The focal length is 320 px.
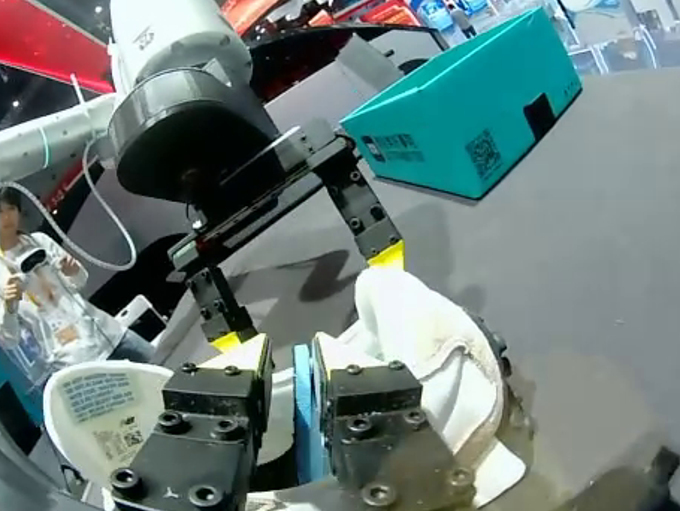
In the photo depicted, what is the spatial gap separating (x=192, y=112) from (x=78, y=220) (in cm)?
306.0

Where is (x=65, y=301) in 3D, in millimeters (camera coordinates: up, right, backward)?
(-249, -1210, -1018)

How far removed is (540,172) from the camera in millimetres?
294

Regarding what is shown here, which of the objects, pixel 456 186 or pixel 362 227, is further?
pixel 456 186

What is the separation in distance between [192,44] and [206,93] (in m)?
0.083

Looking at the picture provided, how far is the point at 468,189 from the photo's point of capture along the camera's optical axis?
344 millimetres

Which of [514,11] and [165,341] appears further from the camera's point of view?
[514,11]

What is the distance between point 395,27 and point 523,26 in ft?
8.748

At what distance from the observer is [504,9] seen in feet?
14.507

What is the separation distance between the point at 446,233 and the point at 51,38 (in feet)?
19.604

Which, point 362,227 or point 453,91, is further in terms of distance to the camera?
point 453,91

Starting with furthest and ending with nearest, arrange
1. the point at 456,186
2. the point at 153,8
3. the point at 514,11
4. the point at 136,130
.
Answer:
the point at 514,11, the point at 456,186, the point at 153,8, the point at 136,130

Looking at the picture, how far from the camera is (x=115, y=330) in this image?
1.154 metres

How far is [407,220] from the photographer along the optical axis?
1.368 feet

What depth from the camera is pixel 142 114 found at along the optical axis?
10.1cm

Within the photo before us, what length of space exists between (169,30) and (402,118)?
28.9 centimetres

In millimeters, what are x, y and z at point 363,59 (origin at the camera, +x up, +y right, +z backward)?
(496, 79, -700)

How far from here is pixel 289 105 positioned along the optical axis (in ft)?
7.559

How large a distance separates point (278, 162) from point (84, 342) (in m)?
1.433

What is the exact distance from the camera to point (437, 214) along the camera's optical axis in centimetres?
38.0

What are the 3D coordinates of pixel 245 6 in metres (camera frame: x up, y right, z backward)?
(4.933, -1.687, -4.668)

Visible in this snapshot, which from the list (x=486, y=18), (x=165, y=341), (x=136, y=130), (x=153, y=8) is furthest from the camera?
(x=486, y=18)

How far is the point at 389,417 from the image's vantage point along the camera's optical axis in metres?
0.077
